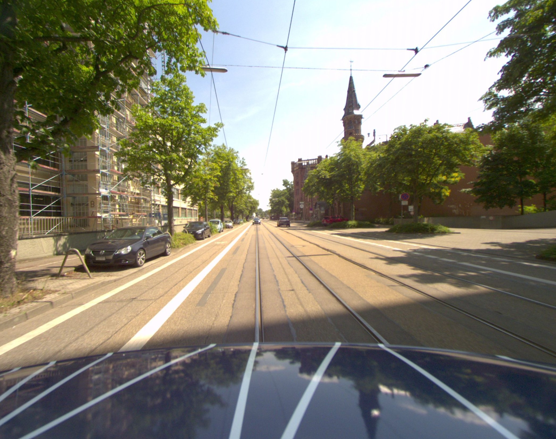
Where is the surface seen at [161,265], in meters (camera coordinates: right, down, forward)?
(-4.71, 1.83, 9.29)

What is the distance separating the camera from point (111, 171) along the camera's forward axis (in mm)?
21336

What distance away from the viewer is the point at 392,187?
3796 cm

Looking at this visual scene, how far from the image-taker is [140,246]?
825cm

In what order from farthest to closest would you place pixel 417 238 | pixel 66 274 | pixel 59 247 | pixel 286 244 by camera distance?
pixel 417 238 > pixel 286 244 > pixel 59 247 > pixel 66 274

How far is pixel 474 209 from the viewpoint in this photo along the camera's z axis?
37.1 metres

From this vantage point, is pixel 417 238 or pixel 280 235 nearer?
pixel 417 238

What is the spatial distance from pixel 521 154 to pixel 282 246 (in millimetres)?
25538

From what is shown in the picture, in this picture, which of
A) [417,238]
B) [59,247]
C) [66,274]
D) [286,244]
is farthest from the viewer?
[417,238]

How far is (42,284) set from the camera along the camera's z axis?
6104 millimetres

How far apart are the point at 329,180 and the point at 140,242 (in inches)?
1030

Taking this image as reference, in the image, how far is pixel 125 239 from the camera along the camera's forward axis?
9.32 metres

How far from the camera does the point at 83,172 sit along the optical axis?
19204 millimetres

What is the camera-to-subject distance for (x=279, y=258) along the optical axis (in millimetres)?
9729

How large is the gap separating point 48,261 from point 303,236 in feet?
52.4

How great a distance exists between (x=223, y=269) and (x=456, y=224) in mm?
38700

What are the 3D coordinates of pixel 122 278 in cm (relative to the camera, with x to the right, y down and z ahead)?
(-487, 185, 714)

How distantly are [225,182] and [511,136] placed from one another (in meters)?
30.4

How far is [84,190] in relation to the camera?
20.8m

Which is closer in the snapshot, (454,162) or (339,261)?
(339,261)

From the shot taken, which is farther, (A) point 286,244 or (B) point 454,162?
(B) point 454,162

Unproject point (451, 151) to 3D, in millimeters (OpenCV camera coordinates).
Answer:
(11359, -4462, 17244)

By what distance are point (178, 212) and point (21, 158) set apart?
52.2 meters
